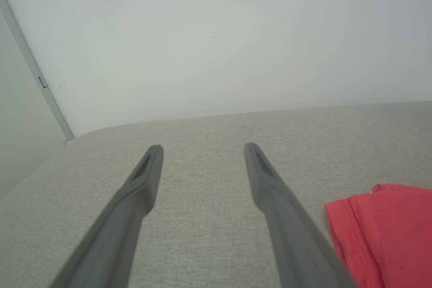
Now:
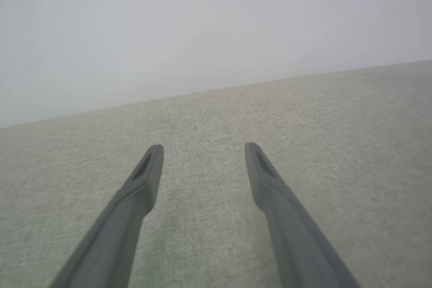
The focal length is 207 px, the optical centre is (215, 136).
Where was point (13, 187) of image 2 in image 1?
[181, 148]
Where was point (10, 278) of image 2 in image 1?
[196, 175]
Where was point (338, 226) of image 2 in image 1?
[327, 176]
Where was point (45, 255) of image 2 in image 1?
[207, 170]
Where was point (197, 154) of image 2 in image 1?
[266, 144]
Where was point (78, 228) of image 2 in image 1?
[218, 164]
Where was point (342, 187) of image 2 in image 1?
[336, 164]
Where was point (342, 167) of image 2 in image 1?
[339, 157]
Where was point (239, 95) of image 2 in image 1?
[292, 116]
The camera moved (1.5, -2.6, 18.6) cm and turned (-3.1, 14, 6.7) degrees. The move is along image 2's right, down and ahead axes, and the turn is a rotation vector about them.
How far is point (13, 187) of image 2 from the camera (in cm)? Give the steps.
Same point in image 1: (181, 148)
Lens distortion: too large to triangulate
Depth ~ 15.6 cm
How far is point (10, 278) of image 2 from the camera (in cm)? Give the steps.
Same point in image 1: (196, 175)
Lens distortion: too large to triangulate
Depth ~ 10.0 cm
